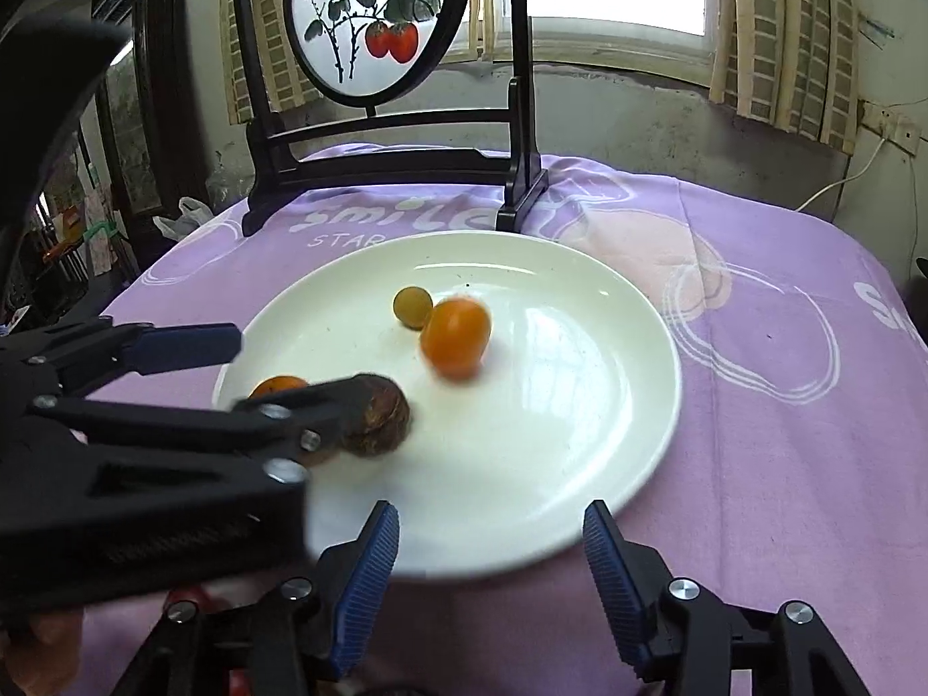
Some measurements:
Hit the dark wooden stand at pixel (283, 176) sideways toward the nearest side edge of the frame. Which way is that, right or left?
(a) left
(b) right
(a)
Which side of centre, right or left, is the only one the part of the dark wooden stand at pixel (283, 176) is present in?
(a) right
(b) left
(b)
